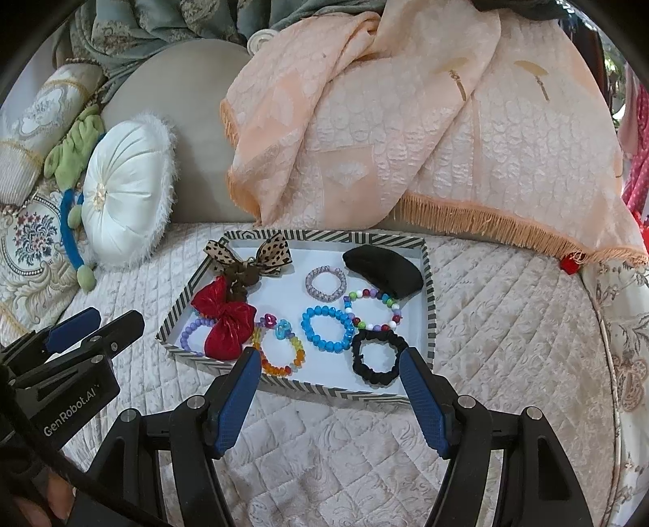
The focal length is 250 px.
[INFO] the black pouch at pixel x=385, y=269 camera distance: 30.9 cm
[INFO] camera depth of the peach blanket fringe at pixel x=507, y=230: 33.3 cm
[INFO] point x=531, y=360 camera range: 22.2 cm
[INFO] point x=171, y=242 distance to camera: 49.8 cm
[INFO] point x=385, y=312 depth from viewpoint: 30.2 cm
